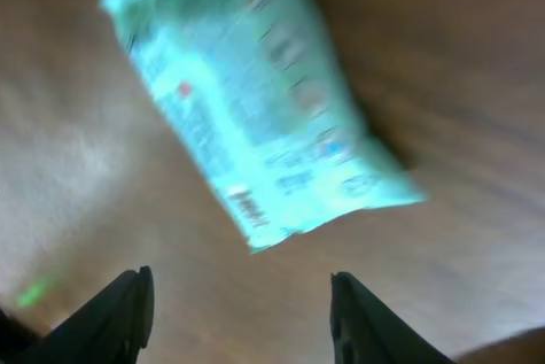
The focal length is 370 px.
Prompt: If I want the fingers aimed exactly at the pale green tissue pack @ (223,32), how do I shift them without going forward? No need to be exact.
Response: Left by 3 millimeters; up by 56 millimeters

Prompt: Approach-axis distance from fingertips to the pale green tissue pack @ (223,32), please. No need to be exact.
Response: 71 millimeters

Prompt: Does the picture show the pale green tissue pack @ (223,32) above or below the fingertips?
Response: Above

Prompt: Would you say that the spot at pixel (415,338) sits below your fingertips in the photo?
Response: Yes

